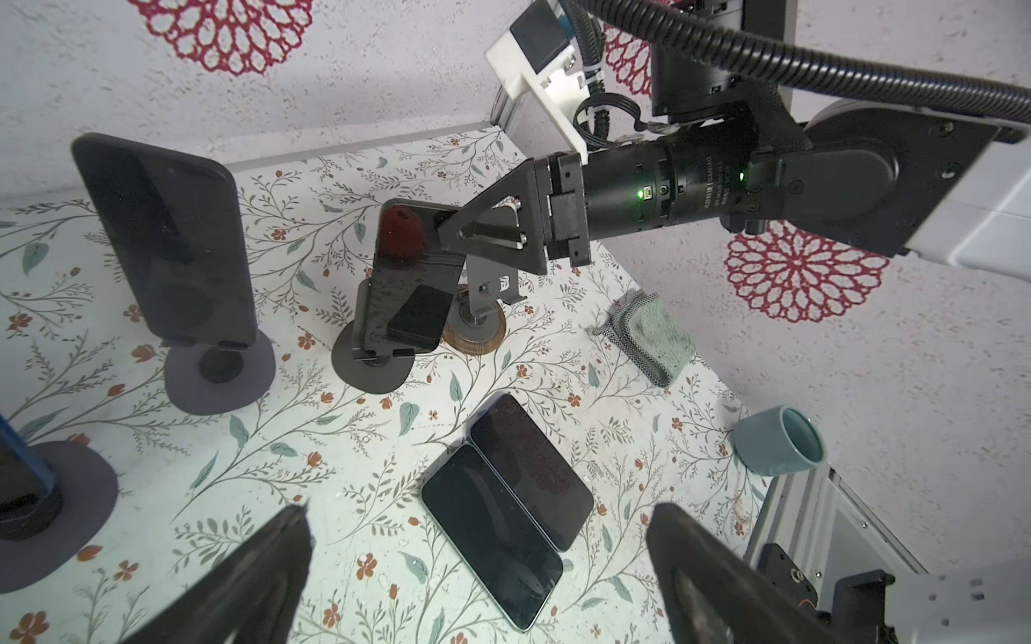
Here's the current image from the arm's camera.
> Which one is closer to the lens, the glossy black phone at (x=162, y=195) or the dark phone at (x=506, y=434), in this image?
The glossy black phone.
